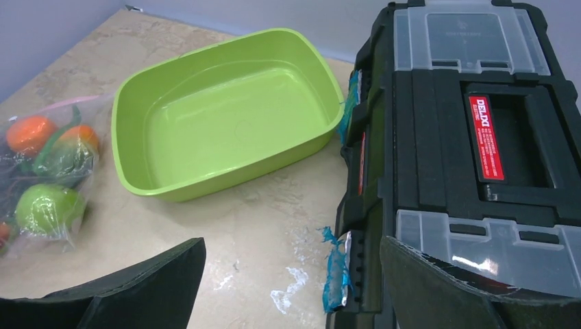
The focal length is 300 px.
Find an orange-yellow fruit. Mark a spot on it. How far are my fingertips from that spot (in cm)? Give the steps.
Where the fingertips would meet: pixel (291, 241), depth ≈ 14.6 cm
Orange-yellow fruit: pixel (31, 130), depth ≈ 51.6 cm
Ahead = object depth - fingertip depth = 51.6 - 14.6 = 37.0 cm
Right of the fingertips ≈ -46.3 cm
Down from the fingertips ≈ -10.2 cm
Distance = √(ahead² + right² + down²) = √(37.0² + (-46.3)² + (-10.2)²) = 60.1 cm
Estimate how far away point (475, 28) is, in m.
0.315
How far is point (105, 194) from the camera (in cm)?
50.2
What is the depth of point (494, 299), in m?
0.064
